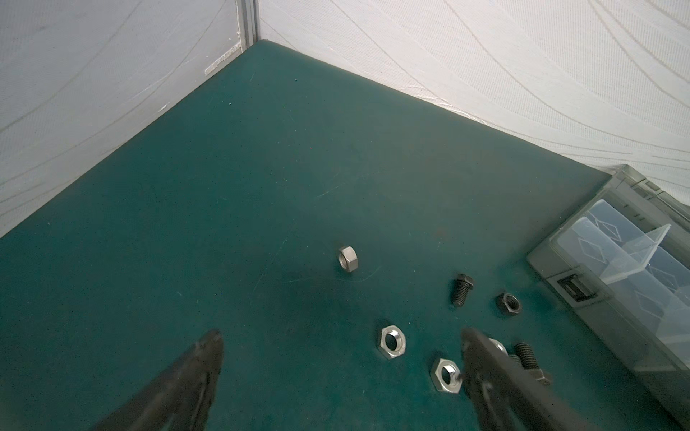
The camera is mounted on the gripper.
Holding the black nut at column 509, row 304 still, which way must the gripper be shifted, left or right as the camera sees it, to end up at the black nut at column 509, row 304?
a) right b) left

a

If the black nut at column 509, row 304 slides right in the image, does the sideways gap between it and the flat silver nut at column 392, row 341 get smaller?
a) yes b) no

b

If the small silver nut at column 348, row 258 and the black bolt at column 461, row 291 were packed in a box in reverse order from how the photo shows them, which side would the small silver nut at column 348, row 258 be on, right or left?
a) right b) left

a

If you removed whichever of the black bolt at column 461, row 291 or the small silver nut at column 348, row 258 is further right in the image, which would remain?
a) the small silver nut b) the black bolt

a

